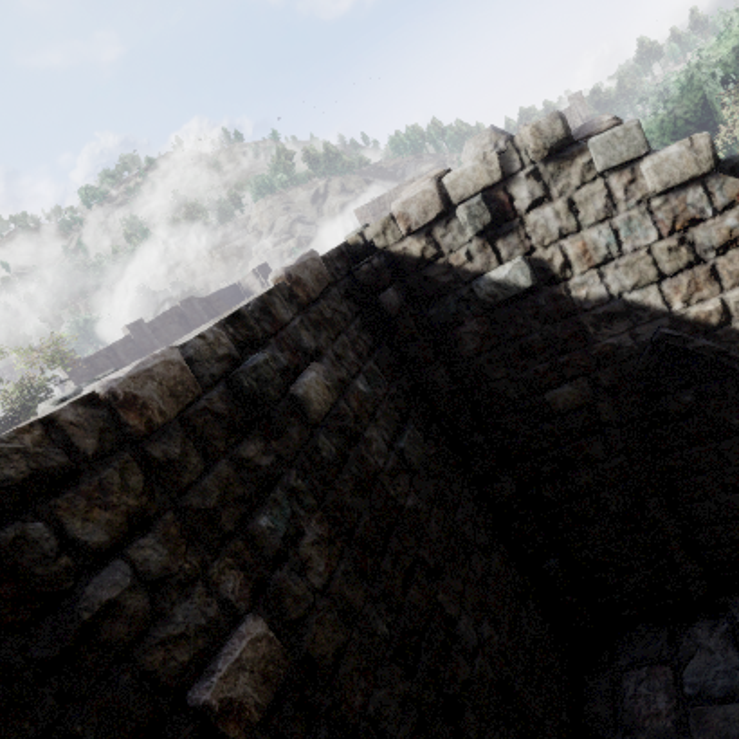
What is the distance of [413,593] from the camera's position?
5.18 m

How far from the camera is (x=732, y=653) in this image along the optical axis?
691cm

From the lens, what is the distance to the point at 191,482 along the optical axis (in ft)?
11.8

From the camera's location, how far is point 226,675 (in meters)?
3.16

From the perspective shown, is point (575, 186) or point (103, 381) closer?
point (103, 381)

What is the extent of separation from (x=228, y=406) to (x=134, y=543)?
47.0 inches

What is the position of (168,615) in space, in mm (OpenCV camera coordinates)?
(-1030, 1283, 3124)

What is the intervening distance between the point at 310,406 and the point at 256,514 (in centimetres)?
116

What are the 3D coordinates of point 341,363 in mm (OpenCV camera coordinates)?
(-251, -60, 5713)

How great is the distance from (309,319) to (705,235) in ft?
14.1

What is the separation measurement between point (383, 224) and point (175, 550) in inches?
186

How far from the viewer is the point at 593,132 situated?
5932mm

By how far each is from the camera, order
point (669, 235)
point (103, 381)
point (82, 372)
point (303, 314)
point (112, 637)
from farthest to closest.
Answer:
point (82, 372), point (669, 235), point (303, 314), point (103, 381), point (112, 637)

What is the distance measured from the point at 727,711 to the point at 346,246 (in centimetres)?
723

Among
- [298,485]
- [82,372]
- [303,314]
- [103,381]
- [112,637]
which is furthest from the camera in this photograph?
[82,372]

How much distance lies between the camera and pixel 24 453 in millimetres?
2847

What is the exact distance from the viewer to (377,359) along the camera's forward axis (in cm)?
647

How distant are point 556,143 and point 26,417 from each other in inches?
934

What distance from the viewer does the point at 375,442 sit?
5701 mm

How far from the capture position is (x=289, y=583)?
13.0ft

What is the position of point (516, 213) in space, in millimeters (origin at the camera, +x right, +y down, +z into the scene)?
(1684, -1772, 6439)

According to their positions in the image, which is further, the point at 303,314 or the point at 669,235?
the point at 669,235
